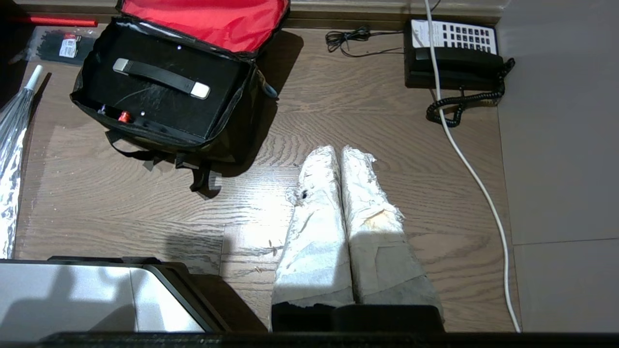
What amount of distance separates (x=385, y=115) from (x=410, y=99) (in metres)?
0.075

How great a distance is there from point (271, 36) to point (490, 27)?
52.9 cm

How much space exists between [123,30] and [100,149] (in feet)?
0.900

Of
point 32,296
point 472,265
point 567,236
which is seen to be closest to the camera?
point 32,296

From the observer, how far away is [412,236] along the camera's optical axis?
656 mm

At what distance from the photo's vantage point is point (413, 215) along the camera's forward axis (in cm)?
66.6

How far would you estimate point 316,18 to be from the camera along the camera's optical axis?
2.484 feet

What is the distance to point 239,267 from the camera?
2.106ft

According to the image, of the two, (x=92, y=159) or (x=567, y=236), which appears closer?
(x=567, y=236)

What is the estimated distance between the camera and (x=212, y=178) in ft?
2.271

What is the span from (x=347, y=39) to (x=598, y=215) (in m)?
0.608

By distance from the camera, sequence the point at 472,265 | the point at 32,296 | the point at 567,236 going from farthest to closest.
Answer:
1. the point at 472,265
2. the point at 567,236
3. the point at 32,296

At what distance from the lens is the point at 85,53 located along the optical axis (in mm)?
770

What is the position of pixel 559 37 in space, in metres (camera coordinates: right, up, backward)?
(0.433, 0.242, -0.541)

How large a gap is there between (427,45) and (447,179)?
1.016 feet

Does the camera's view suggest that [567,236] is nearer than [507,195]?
Yes

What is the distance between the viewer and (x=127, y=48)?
606 mm

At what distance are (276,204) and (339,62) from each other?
0.377 meters

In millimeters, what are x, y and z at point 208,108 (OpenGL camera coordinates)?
(-187, 122, -567)

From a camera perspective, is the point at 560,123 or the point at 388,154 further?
the point at 388,154

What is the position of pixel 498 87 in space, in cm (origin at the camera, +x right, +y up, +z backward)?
(42.1, 19.9, -69.9)

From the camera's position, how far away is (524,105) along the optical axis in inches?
24.77

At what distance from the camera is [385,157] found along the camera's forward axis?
0.699 meters
